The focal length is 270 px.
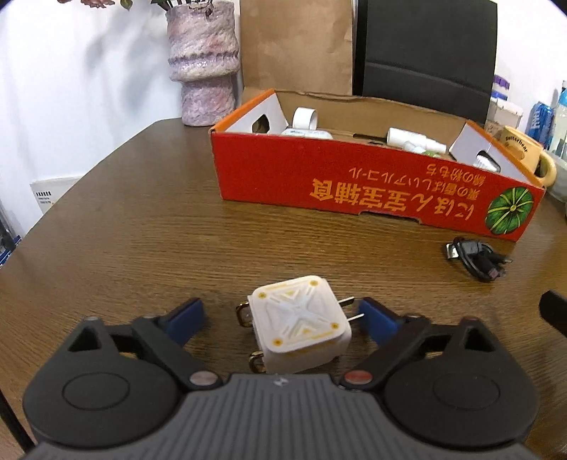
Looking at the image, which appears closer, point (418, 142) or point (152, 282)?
point (152, 282)

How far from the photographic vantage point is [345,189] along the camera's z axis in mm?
217

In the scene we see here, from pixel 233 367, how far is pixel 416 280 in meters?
0.140

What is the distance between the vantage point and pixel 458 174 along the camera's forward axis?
0.180m

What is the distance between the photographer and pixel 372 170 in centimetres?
19.9

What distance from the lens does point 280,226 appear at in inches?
8.81

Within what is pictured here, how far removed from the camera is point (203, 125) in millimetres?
448

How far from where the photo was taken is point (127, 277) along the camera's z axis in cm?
17.9

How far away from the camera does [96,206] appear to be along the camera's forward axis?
0.842 feet

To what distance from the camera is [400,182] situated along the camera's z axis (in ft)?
0.655

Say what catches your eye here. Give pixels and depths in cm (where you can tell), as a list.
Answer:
- red cardboard box [319,176]: 21.4 cm
- coiled black cable [476,257]
- white cube-shaped plug adapter [300,322]: 11.4 cm

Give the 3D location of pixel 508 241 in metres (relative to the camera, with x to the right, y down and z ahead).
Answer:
(0.243, 0.006, 0.207)

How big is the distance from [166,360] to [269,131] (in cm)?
32.3

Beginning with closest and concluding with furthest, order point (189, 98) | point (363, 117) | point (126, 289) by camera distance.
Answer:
point (126, 289)
point (363, 117)
point (189, 98)

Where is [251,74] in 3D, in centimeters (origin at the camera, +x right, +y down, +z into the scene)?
(-5.8, -30.8, 43.3)

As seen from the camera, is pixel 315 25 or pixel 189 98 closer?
pixel 315 25

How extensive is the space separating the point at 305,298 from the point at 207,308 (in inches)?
2.84

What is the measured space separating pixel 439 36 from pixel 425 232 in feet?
1.188
